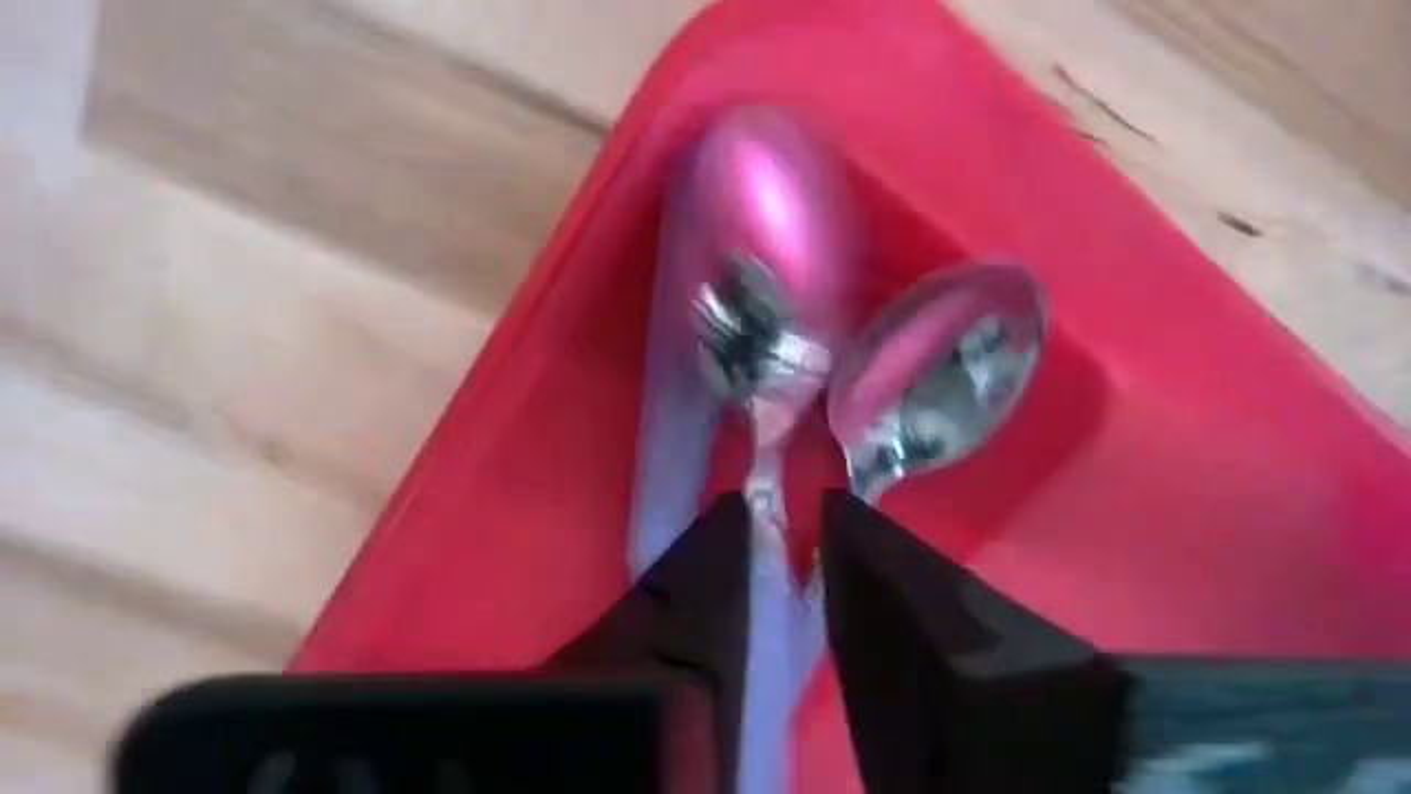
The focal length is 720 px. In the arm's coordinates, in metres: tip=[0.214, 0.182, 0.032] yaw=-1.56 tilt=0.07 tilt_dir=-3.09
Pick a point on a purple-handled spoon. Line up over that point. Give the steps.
Purple-handled spoon: at (759, 287)
Spot straight below the gripper: (775, 432)
Gap right in the image ≈ -0.003 m
Gap up in the image ≈ 0.028 m
Image right, in the arm's axes = (cos(yaw), sin(yaw)) = (cos(-1.56), sin(-1.56)) = (0.011, -1.000)
Image up, in the arm's axes = (-sin(yaw), cos(yaw)) = (1.000, 0.011)
Move = gap right × image right + gap up × image up = -0.003 × (0.011, -1.000) + 0.028 × (1.000, 0.011) = (0.028, 0.003) m
New position = tip + move = (0.214, 0.182) + (0.028, 0.003) = (0.242, 0.185) m
Length of the move = √(0.028² + 0.003²) = 0.028 m
Lined up to begin with (within 0.02 m)? 0.028 ≥ 0.02, so no
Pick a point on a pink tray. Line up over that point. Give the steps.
Pink tray: at (1235, 550)
Spot straight below the gripper: (775, 432)
Gap right in the image ≈ 0.116 m
Gap up in the image ≈ -0.043 m
Image right, in the arm's axes = (cos(yaw), sin(yaw)) = (cos(-1.56), sin(-1.56)) = (0.011, -1.000)
Image up, in the arm's axes = (-sin(yaw), cos(yaw)) = (1.000, 0.011)
Move = gap right × image right + gap up × image up = 0.116 × (0.011, -1.000) + (-0.043) × (1.000, 0.011) = (-0.042, -0.116) m
New position = tip + move = (0.214, 0.182) + (-0.042, -0.116) = (0.172, 0.066) m
Length of the move = √((-0.042)² + (-0.116)²) = 0.123 m
Lined up to begin with (within 0.02 m)? 0.123 ≥ 0.02, so no
